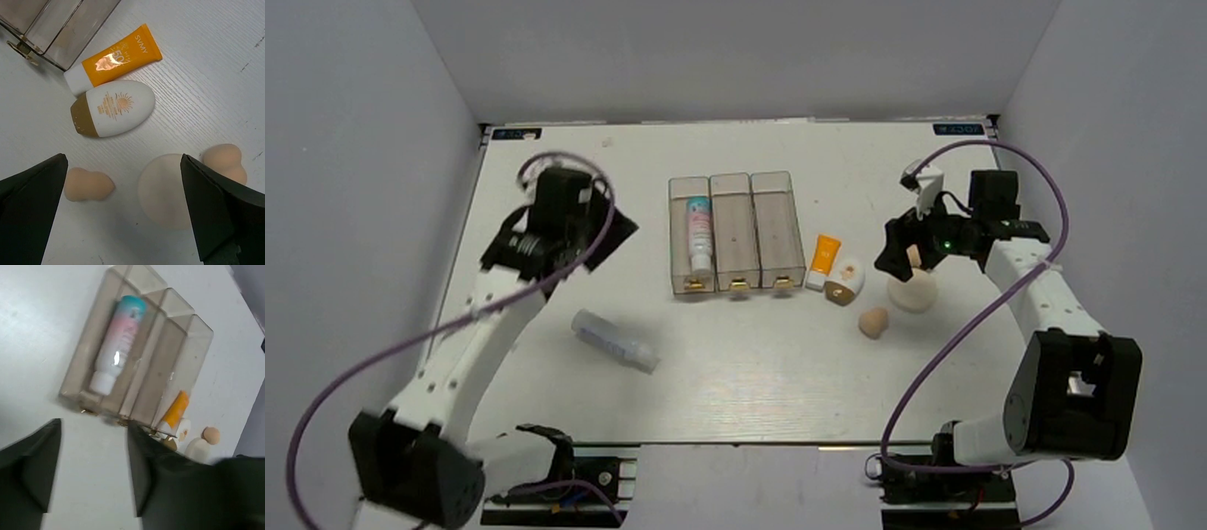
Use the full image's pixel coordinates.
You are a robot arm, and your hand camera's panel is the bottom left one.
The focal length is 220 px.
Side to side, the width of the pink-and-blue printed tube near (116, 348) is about 42 millimeters.
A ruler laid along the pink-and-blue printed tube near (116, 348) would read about 159 millimeters.
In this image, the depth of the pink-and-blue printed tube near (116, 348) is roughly 324 millimeters.
